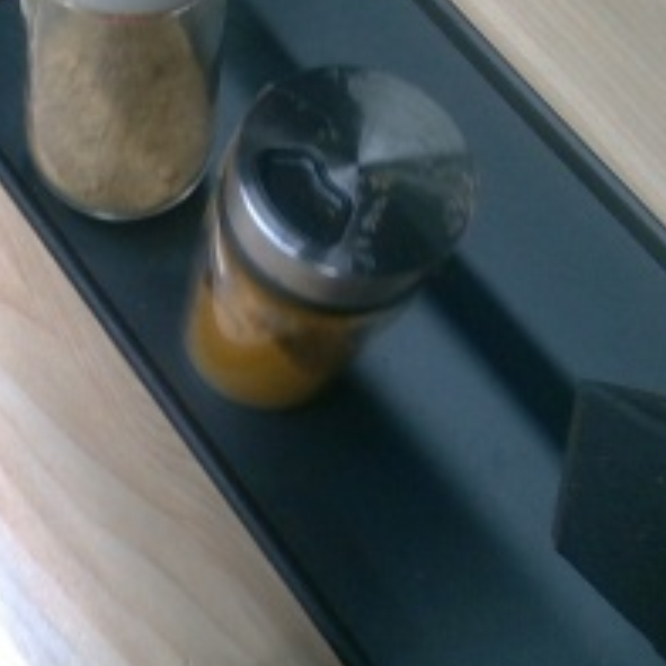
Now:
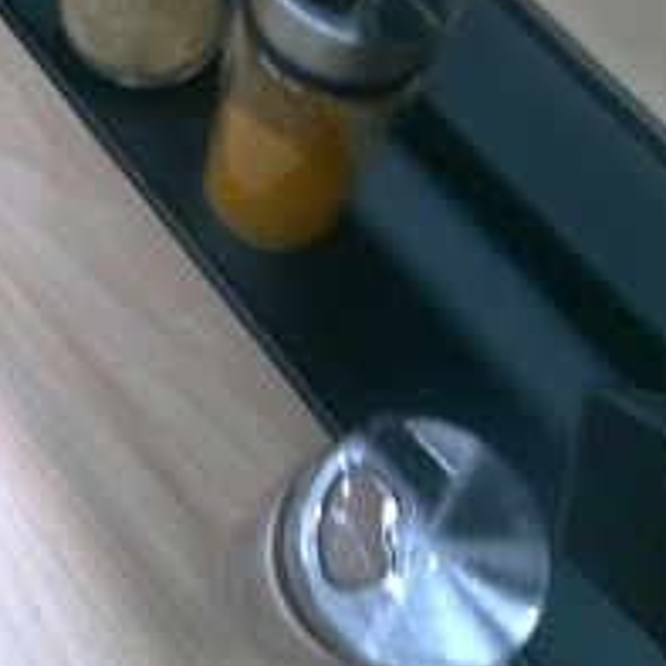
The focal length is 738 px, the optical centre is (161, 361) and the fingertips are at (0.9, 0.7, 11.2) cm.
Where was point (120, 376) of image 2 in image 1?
[91, 547]
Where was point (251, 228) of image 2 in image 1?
[236, 388]
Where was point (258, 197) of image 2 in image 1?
[243, 366]
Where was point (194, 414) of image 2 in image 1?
[170, 590]
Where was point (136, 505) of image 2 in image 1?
out of view
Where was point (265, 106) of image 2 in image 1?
[246, 303]
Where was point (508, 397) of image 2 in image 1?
[513, 576]
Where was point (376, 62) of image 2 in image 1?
[363, 292]
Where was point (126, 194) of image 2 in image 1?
[102, 340]
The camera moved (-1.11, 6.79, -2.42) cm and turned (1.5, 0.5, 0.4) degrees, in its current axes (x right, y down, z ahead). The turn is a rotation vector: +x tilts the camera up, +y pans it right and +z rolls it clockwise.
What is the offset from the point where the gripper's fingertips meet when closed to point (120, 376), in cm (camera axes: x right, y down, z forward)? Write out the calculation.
Same point in image 1: (91, 547)
Lens distortion: small
Without the rotation = (91, 547) rotated by (-1.5, -0.5, -0.4) degrees = (85, 568)
Parallax in y = 568 - 376 = 192 px
Pixels from centre = 568 - 361 = 207 px
Depth = (focal length · move down - pixels from centre · move ahead) / parallax = (738 · 6.79 - 207 · (-2.42)) / 192 = (5011.02 - (-500.94)) / 192 = 5511.96 / 192 = 28.7 cm
Right of the camera = (x - centre x) · depth / focal length = (120 - 161) · 28.7 / 738 = -1.6 cm
Down from the camera = (y - centre y) · depth / focal length = (376 - 361) · 28.7 / 738 = 0.6 cm
Offset = (right, down, depth) - fingertips = (-1.6, 0.6, 28.7) - (0.9, 0.7, 11.2) = (-2.5, -0.1, 17.5) cm
Between the fingers? no
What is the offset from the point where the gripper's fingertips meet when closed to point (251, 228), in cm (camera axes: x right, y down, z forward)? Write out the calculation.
Same point in image 1: (236, 388)
Lens distortion: small
Without the rotation = (236, 388) rotated by (-1.5, -0.5, -0.4) degrees = (230, 407)
Parallax in y = 407 - 228 = 179 px
Pixels from centre = 407 - 361 = 46 px
Depth = (focal length · move down - pixels from centre · move ahead) / parallax = (738 · 6.79 - 46 · (-2.42)) / 179 = (5011.02 - (-111.32)) / 179 = 5122.34 / 179 = 28.6 cm
Right of the camera = (x - centre x) · depth / focal length = (251 - 161) · 28.6 / 738 = 3.5 cm
Down from the camera = (y - centre y) · depth / focal length = (228 - 361) · 28.6 / 738 = -5.2 cm
Offset = (right, down, depth) - fingertips = (3.5, -5.2, 28.6) - (0.9, 0.7, 11.2) = (2.6, -5.9, 17.4) cm
Between the fingers? no
